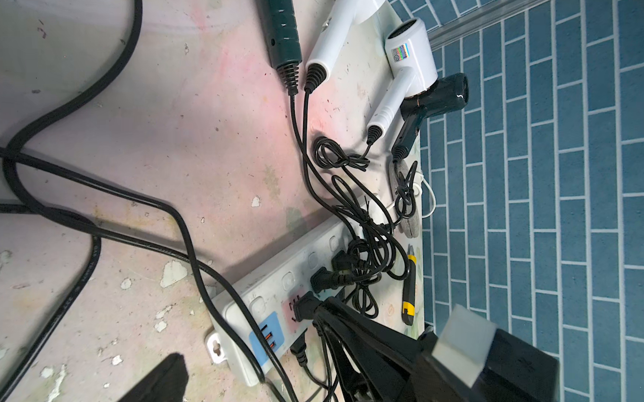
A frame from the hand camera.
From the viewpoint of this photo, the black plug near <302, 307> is 244 mm away.
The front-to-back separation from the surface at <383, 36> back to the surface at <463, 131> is 162 mm.
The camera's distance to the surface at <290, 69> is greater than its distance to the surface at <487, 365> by 149 mm.
